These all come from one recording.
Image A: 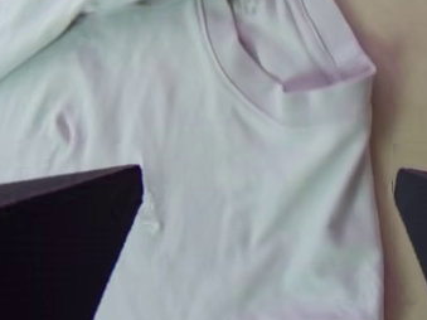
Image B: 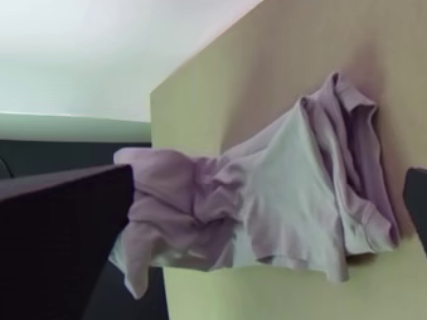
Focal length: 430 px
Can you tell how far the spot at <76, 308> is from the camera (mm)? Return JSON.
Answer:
{"answer_mm": 88}
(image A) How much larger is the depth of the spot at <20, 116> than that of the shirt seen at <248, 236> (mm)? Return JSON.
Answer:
{"answer_mm": 97}
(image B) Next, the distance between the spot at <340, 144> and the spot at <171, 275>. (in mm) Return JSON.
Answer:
{"answer_mm": 659}
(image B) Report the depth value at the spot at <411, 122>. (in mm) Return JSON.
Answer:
{"answer_mm": 330}
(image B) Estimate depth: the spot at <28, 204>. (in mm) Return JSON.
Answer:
{"answer_mm": 71}
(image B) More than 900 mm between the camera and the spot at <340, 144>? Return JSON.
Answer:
{"answer": false}
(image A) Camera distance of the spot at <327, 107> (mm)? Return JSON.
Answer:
{"answer_mm": 239}
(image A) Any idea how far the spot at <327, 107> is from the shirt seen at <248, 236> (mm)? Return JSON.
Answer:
{"answer_mm": 90}
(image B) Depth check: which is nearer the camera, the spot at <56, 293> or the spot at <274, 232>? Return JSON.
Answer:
{"answer": "spot at <56, 293>"}
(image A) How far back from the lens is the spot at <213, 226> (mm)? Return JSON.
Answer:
{"answer_mm": 269}
